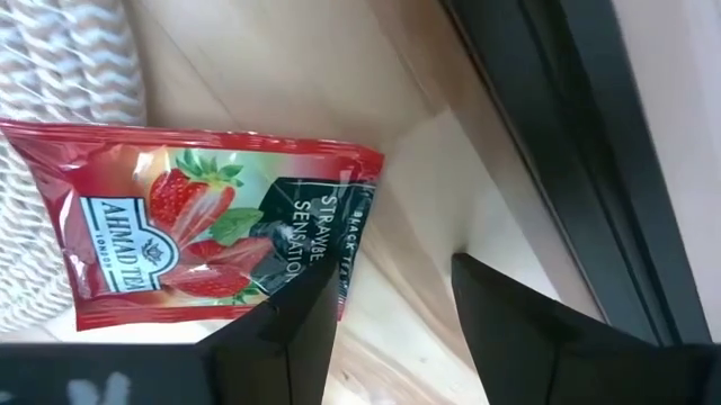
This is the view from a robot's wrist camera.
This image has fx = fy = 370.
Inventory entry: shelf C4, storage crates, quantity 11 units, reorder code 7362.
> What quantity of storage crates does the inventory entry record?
11 units
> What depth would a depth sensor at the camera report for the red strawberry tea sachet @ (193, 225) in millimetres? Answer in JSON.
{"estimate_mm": 86}
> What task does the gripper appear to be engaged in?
Possibly picking up or placing a sachet.
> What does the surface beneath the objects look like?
It is a light-coloured surface with a wood-grain appearance.
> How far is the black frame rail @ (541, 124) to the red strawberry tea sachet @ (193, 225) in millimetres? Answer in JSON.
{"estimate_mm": 81}
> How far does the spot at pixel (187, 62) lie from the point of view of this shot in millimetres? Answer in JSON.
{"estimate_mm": 70}
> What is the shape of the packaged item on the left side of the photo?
It is a flat, roughly rectangular packet.
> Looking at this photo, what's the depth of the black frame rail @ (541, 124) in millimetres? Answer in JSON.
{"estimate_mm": 76}
